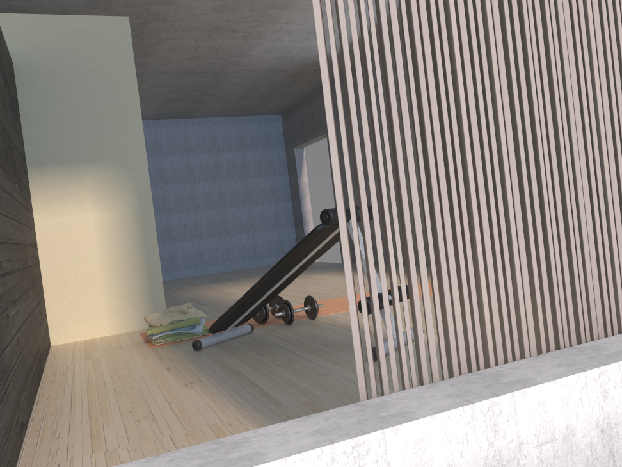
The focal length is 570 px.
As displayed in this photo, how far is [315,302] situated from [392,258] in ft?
8.72

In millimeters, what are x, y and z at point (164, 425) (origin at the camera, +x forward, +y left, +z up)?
(2135, 551, -721)

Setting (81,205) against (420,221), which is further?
(81,205)

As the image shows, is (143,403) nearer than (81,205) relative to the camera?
Yes

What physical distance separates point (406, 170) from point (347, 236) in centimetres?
575

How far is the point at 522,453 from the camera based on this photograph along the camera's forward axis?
1.27 meters

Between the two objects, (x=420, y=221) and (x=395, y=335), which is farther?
(x=395, y=335)

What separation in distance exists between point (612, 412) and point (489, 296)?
1.29 feet

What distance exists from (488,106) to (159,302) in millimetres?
3648

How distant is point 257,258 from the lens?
34.2ft

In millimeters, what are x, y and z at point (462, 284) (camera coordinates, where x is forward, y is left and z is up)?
(1473, -393, -131)

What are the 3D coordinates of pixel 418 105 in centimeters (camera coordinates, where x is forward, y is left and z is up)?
(148, -28, 33)

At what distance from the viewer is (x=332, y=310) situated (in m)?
4.36

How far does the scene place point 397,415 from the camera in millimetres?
1204

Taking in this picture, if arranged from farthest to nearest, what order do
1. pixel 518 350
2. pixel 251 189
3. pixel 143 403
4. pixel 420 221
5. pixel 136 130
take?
pixel 251 189 > pixel 136 130 > pixel 143 403 > pixel 518 350 > pixel 420 221

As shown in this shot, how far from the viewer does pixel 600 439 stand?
1.36 metres

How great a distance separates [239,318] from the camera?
3.51 meters

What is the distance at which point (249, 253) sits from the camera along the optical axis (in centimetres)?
1036

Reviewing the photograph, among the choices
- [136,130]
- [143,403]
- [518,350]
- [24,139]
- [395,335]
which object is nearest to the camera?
[518,350]

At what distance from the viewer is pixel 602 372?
1366mm

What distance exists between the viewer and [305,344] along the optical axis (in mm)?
3245

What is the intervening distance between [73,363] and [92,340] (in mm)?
822

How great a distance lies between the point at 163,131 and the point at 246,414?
27.6 ft
